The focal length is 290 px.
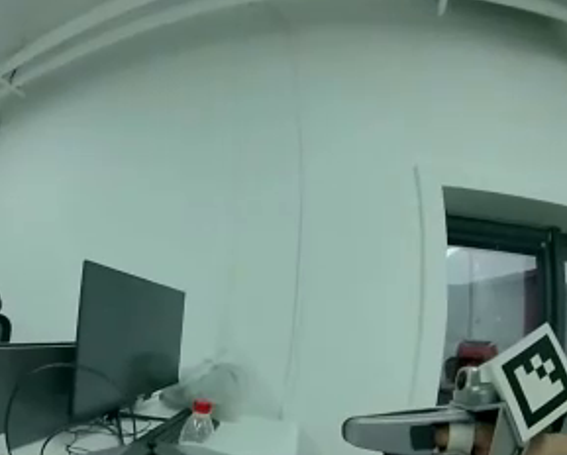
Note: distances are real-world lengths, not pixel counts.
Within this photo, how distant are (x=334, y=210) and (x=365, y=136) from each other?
0.41 metres

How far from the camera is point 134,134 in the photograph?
1.68 metres

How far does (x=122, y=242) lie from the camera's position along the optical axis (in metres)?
1.44

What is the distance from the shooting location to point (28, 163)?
1.77 meters

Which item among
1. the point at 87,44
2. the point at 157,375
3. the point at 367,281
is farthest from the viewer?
the point at 87,44

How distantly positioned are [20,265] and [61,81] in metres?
1.69

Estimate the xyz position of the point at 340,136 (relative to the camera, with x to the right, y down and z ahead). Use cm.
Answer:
(27.9, -42.8, 152.0)

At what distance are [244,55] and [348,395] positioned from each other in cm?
185.3

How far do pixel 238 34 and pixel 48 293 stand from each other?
2067 millimetres

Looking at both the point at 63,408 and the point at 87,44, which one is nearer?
the point at 63,408

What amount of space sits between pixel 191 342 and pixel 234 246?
490 mm

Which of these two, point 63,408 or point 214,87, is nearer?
point 63,408

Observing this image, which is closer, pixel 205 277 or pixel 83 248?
pixel 205 277

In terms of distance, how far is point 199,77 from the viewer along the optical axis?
69.48 inches

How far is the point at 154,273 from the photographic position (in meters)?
1.36

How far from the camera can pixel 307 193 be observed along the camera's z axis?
4.698 feet

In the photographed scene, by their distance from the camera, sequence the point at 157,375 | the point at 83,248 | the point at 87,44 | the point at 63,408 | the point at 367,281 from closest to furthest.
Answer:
the point at 63,408
the point at 157,375
the point at 367,281
the point at 83,248
the point at 87,44

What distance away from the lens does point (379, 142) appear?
149.2 cm

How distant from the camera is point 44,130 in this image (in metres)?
1.86

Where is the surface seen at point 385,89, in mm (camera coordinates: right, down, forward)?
(542, -692, 1594)

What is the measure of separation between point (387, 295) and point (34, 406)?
1.28 m

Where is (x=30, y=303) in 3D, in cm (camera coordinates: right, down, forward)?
(-157.7, 43.2, 136.4)

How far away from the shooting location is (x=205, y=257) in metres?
1.37
